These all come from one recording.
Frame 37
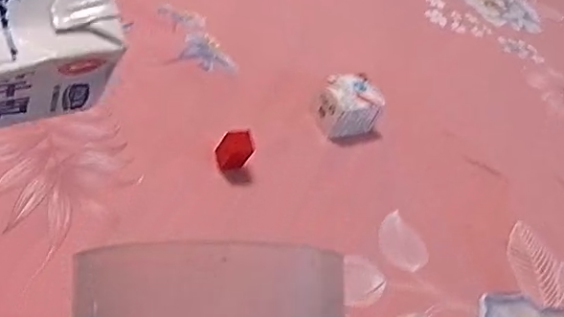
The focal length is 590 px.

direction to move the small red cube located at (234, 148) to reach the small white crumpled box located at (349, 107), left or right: right
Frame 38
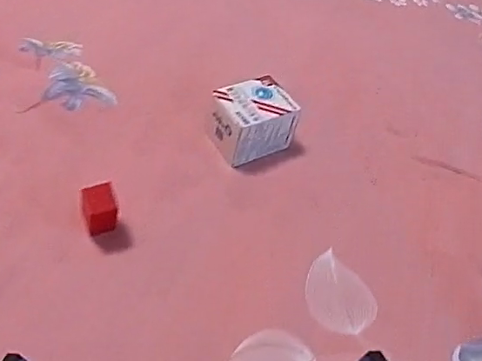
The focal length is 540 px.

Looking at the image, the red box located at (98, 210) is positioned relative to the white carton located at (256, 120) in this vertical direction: down.
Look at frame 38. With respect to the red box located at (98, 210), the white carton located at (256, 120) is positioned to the right in the frame.
